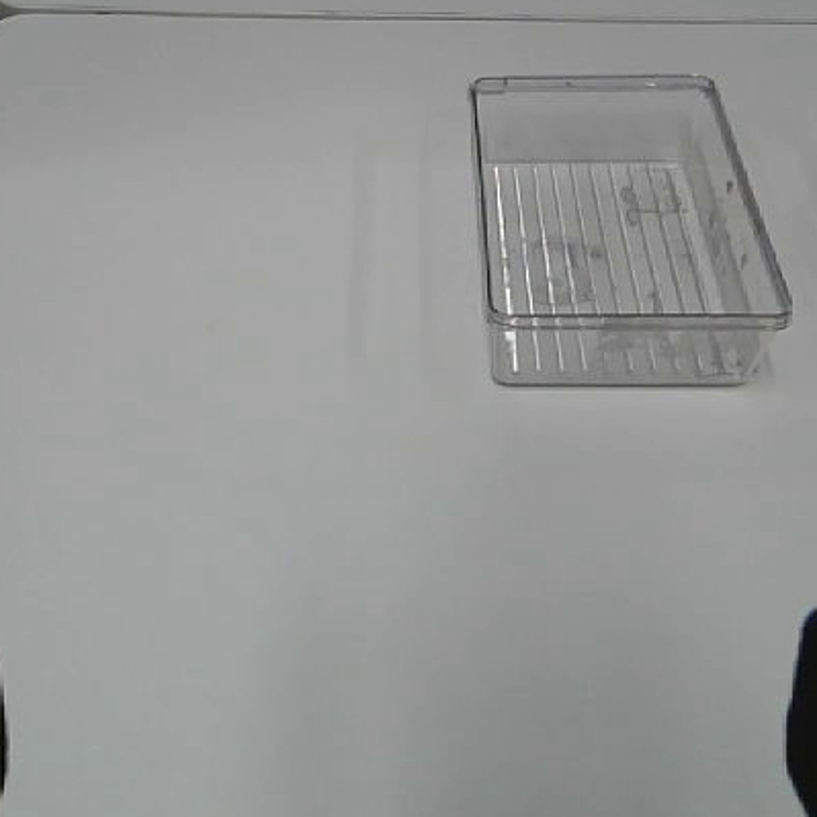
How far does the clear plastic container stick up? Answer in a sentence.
It's 0.044 m tall.
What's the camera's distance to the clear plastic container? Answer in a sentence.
Its depth is about 0.545 m.
